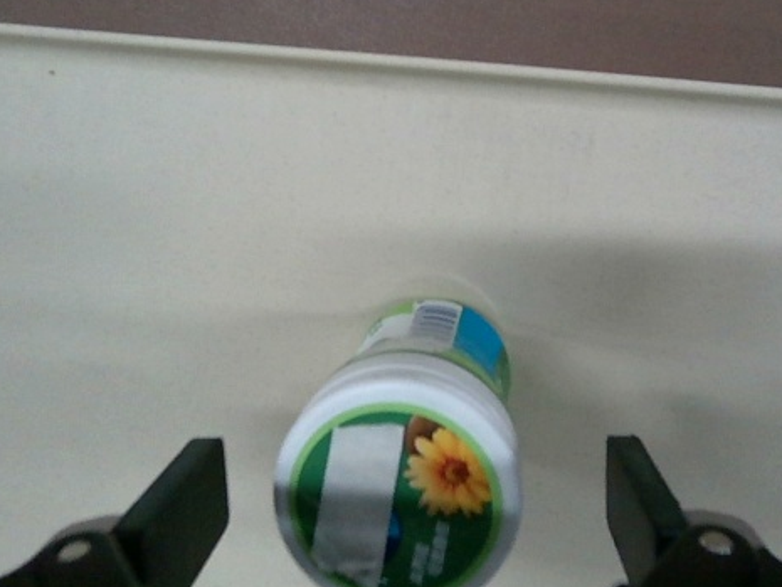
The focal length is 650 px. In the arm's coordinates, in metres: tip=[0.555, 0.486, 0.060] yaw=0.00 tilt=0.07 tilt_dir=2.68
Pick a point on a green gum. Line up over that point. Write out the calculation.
Green gum: at (401, 486)
Spot straight below the gripper: (419, 442)
Offset right in the image ≈ -0.002 m
Offset up in the image ≈ -0.004 m
Image right, in the arm's axes = (cos(yaw), sin(yaw)) = (cos(0.00), sin(0.00)) = (1.000, 0.000)
Image up, in the arm's axes = (-sin(yaw), cos(yaw)) = (0.000, 1.000)
Move = offset right × image right + offset up × image up = -0.002 × (1.000, 0.000) + (-0.004) × (0.000, 1.000) = (-0.002, -0.004) m
New position = tip + move = (0.555, 0.486) + (-0.002, -0.004) = (0.553, 0.482) m
Distance to move = √((-0.002)² + (-0.004)²) = 0.004 m
Already lined up (within 0.02 m)? 0.004 < 0.02, so yes
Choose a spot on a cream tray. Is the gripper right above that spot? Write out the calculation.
Cream tray: at (116, 202)
Spot straight below the gripper: (419, 442)
Offset right in the image ≈ -0.114 m
Offset up in the image ≈ 0.055 m
Image right, in the arm's axes = (cos(yaw), sin(yaw)) = (cos(0.00), sin(0.00)) = (1.000, 0.000)
Image up, in the arm's axes = (-sin(yaw), cos(yaw)) = (0.000, 1.000)
Move = offset right × image right + offset up × image up = -0.114 × (1.000, 0.000) + 0.055 × (0.000, 1.000) = (-0.114, 0.055) m
New position = tip + move = (0.555, 0.486) + (-0.114, 0.055) = (0.441, 0.541) m
Distance to move = √((-0.114)² + 0.055²) = 0.127 m
Lined up (within 0.02 m)? 0.127 ≥ 0.02, so no
